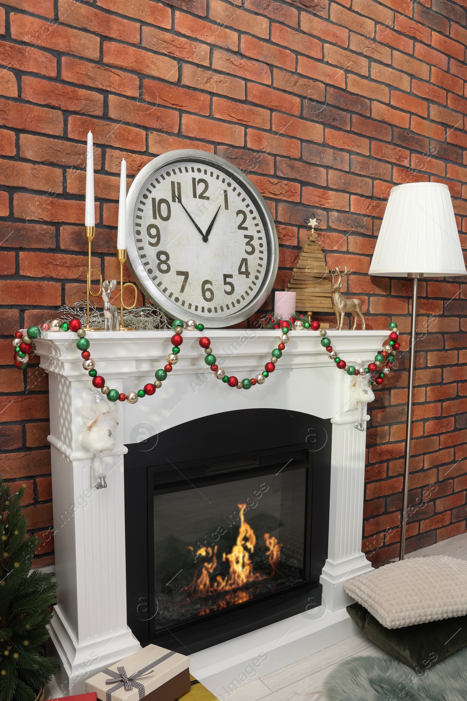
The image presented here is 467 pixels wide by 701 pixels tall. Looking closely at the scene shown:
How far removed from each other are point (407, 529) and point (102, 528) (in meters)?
1.75

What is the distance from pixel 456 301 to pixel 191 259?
1.71m

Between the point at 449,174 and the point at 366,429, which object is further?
the point at 449,174

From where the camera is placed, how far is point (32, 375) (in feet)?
4.59

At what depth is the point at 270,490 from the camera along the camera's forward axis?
1.73m

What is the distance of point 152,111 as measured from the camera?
154cm

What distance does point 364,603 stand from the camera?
1.71 meters

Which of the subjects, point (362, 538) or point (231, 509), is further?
point (362, 538)

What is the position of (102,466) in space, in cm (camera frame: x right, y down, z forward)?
(-35, 31, 129)

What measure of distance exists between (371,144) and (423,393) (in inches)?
48.4

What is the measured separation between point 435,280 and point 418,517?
123 centimetres

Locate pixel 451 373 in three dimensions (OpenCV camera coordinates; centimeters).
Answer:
(117, 12, 259)

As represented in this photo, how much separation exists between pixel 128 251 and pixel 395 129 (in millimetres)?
1530

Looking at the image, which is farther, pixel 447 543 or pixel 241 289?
pixel 447 543

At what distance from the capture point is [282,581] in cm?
179

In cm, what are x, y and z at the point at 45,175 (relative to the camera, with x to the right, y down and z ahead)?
(-54, -50, 137)

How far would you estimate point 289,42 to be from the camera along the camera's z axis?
1.84 metres

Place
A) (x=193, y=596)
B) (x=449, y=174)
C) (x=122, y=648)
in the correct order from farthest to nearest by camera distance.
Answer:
1. (x=449, y=174)
2. (x=193, y=596)
3. (x=122, y=648)

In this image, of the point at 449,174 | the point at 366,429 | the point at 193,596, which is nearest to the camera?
the point at 193,596

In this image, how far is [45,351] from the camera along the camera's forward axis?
4.25 ft

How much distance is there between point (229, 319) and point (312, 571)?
3.34 ft

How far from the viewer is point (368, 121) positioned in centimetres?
213

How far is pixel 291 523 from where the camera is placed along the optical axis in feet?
5.91
